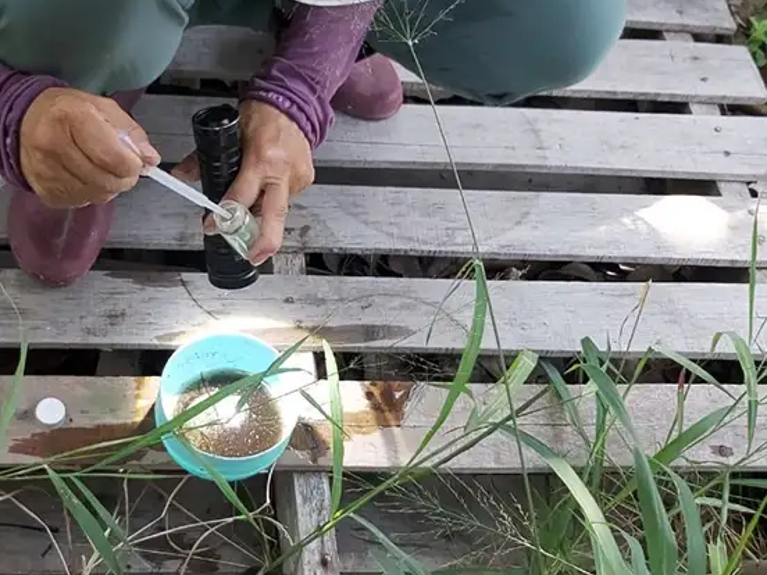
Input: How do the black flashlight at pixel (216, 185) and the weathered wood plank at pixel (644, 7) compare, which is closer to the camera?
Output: Going with the black flashlight.
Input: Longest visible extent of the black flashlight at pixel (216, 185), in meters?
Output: That's around 0.15 m.
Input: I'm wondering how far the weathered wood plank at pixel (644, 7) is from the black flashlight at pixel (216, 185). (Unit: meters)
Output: About 0.70 m apart.
